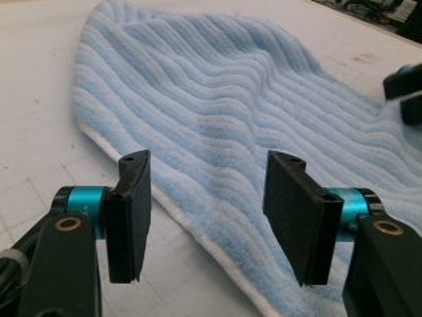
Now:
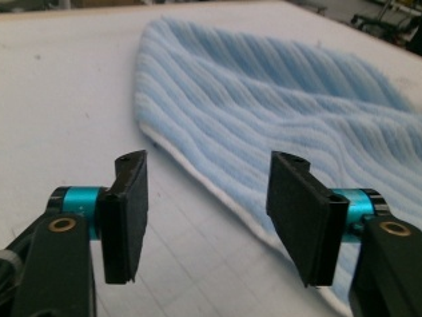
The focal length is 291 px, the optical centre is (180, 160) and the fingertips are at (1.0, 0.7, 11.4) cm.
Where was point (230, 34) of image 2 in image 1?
[176, 19]
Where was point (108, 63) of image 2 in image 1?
[62, 48]
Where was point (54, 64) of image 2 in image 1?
[5, 51]
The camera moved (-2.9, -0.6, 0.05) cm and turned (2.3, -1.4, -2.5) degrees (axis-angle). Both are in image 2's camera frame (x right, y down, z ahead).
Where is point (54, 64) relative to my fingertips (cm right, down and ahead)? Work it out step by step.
Same point in image 1: (5, 51)
Lens distortion: small
With the camera's turn undone = (5, 51) rotated by (-2.3, 1.4, 2.5) degrees = (21, 58)
Disparity in x = 21 - 54 = -33 px
Pixels from centre = 21 - 180 = -159 px
Depth = (focal length · move right - pixels from centre · move ahead) / disparity = (291 · (-2.9) - (-159) · 0.05) / (-33) = (-843.9 - (-7.95)) / (-33) = -835.95 / (-33) = 25.3 cm
Right of the camera ≈ -11.1 cm
Down from the camera ≈ -8.4 cm
From the fingertips = (right, down, depth) - fingertips = (-11.1, -8.4, 25.3) - (1.0, 0.7, 11.4) = (-12.1, -9.1, 13.9) cm
If I closed now, would that point be between the fingertips? no
